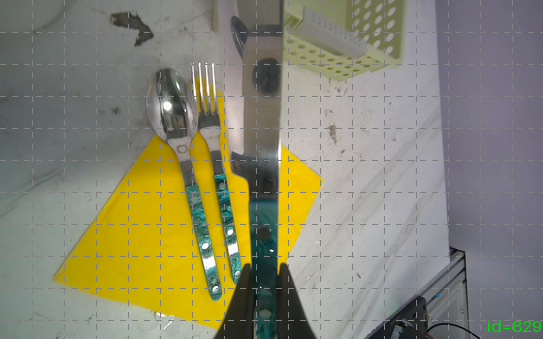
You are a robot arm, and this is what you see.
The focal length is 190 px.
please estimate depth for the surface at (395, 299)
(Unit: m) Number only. 0.358
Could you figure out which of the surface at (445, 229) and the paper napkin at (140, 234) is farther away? surface at (445, 229)
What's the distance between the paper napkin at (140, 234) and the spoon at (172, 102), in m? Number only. 0.114
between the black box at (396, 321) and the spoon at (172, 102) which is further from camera black box
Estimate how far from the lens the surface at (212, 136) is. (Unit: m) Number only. 0.201
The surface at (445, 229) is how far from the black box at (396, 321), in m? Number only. 0.245
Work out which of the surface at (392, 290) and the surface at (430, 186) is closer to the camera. surface at (392, 290)
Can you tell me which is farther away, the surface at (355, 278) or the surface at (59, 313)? surface at (355, 278)
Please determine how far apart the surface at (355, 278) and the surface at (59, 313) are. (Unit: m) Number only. 0.350
